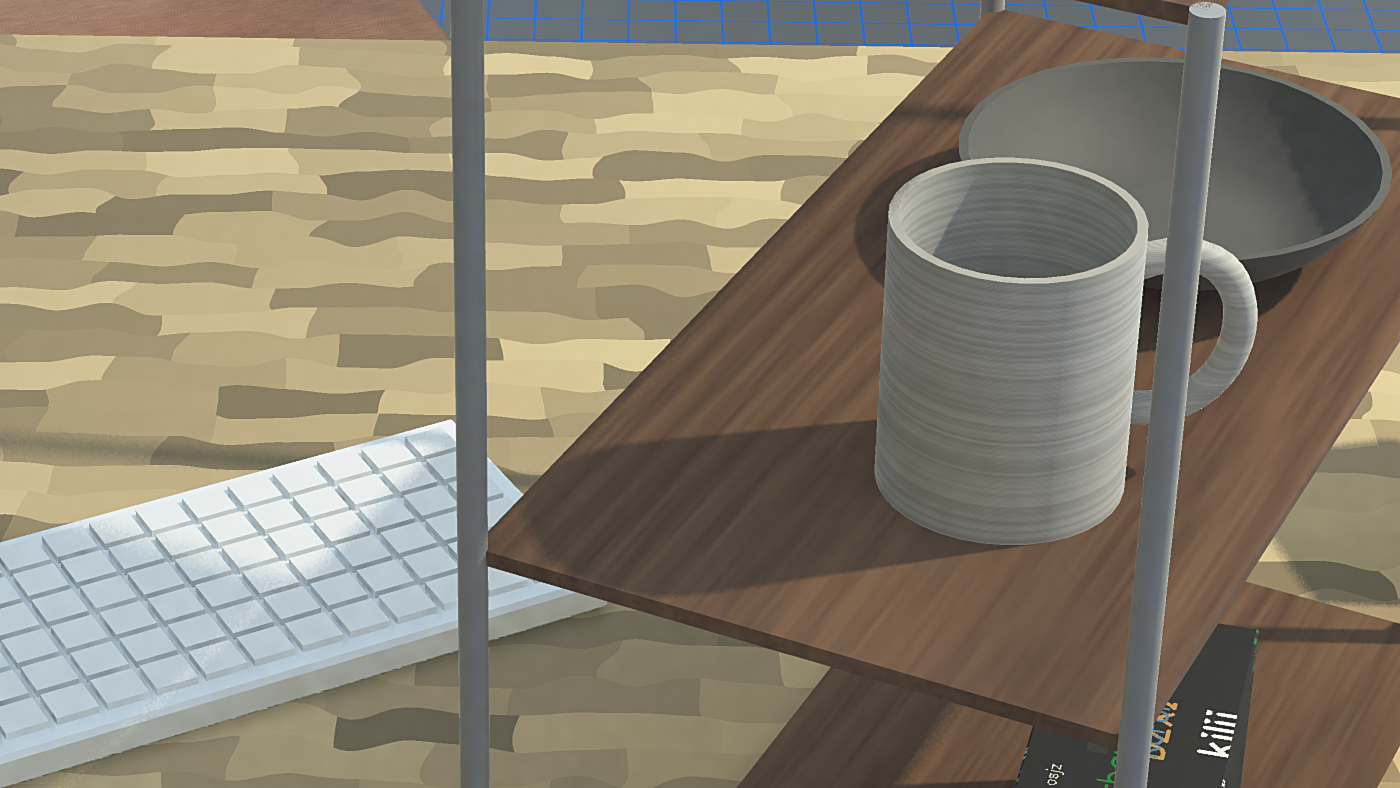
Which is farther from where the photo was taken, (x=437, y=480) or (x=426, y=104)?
(x=426, y=104)

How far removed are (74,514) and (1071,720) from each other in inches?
23.03

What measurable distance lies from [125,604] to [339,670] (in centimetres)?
8.7

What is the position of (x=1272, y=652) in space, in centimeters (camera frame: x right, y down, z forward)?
(21.2, 9.6, 144.8)

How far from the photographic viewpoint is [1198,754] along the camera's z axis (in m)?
1.265

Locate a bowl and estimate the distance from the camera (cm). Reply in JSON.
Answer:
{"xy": [1262, 157], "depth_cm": 129.8}

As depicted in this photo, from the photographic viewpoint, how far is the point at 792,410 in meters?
1.177

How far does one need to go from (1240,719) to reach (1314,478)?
0.286m

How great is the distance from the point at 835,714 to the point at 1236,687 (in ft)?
0.564

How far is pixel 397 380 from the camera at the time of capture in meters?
1.608

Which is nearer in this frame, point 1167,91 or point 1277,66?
point 1167,91

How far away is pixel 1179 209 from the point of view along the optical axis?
0.951 meters

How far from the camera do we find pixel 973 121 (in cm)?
127.4

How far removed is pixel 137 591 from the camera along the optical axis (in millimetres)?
1449

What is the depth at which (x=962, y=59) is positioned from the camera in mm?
1381

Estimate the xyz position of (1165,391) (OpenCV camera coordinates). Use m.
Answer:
(0.116, -0.001, 0.977)

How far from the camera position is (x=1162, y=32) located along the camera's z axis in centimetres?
402.5

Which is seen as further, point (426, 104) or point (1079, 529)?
point (426, 104)
